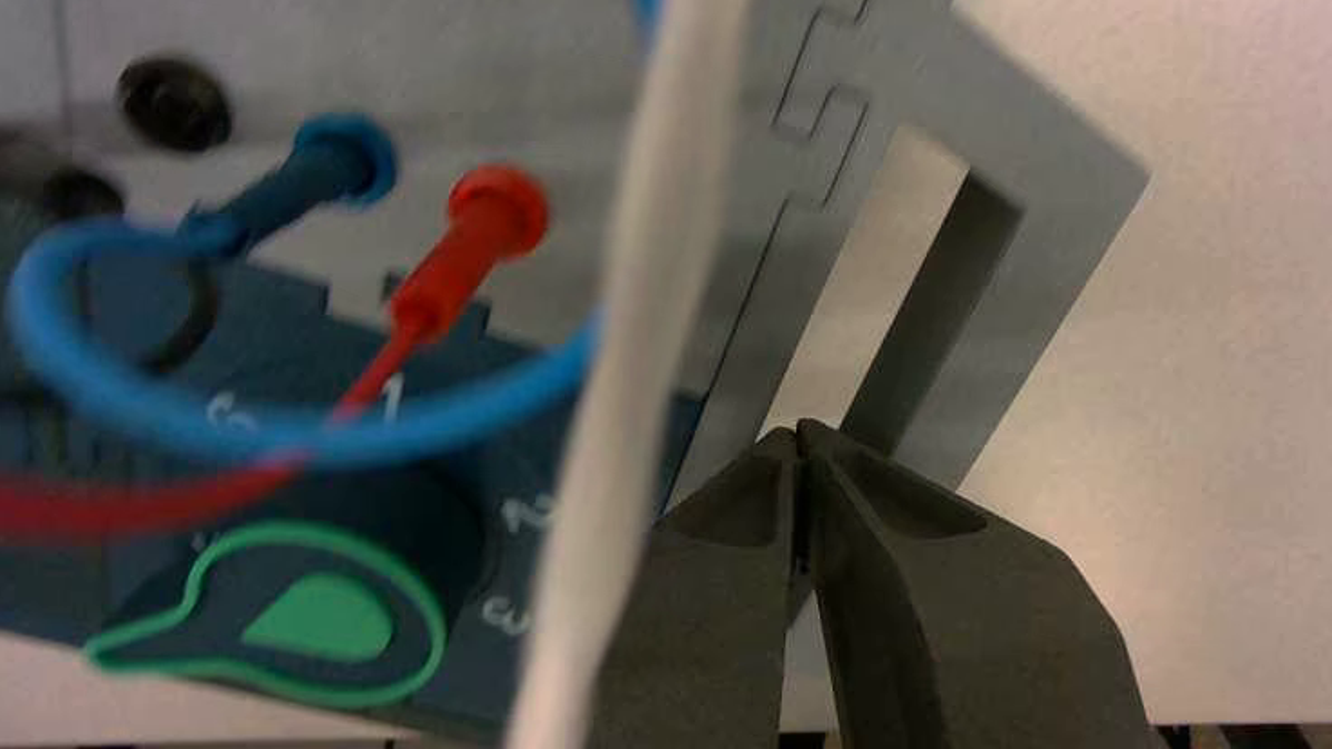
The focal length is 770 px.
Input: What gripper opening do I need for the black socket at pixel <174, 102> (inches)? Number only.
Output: 0.7
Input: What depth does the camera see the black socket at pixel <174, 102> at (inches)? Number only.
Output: 4.6
